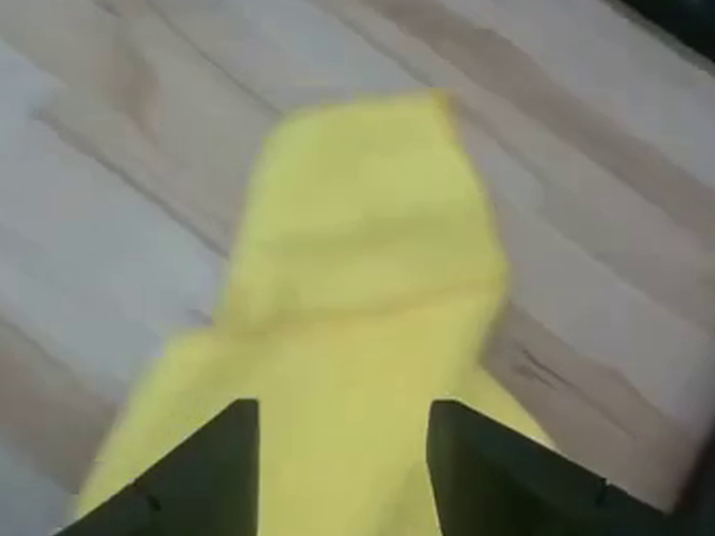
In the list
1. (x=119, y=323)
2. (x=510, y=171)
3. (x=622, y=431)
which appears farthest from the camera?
(x=510, y=171)

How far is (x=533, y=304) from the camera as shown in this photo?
30.6cm

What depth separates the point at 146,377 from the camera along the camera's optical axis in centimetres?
25.9

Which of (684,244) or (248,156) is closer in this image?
(248,156)

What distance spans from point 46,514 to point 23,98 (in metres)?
0.179

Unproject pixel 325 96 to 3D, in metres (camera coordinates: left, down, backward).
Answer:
(0.016, -0.080, -0.321)

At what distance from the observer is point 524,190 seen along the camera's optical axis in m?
0.326

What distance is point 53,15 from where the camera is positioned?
307 mm

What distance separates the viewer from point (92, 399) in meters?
0.251

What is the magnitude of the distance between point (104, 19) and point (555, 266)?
9.34 inches

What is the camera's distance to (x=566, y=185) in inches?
13.03

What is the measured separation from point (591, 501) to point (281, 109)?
268 mm

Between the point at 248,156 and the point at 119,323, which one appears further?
the point at 248,156

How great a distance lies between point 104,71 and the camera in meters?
0.302

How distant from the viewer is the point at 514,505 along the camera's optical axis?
0.076 meters

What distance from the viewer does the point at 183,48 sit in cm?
31.5

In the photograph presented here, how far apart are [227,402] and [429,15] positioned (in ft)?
0.724

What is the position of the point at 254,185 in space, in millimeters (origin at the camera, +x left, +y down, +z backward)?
(45, -35, -293)

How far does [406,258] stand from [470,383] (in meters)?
0.059

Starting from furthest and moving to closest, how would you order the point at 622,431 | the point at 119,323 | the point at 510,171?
1. the point at 510,171
2. the point at 622,431
3. the point at 119,323

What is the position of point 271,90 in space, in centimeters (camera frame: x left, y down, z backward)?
(4.1, -8.2, -31.6)

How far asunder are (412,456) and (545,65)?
21.0 centimetres
